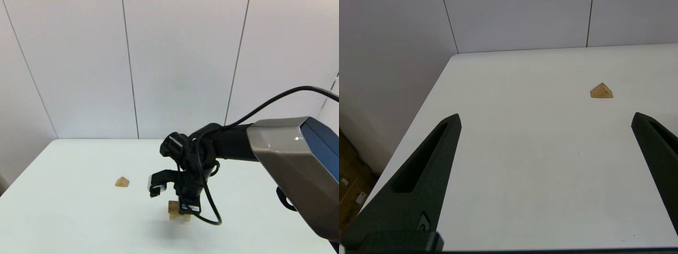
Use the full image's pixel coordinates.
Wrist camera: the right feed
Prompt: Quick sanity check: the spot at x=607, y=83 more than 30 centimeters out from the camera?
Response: yes

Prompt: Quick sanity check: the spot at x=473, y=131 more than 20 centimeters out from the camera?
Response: yes

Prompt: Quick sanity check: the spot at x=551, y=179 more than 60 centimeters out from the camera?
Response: no

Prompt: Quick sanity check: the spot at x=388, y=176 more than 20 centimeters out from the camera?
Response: yes

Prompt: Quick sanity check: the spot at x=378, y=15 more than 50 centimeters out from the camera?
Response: yes

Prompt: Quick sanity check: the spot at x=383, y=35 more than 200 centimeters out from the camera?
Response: no

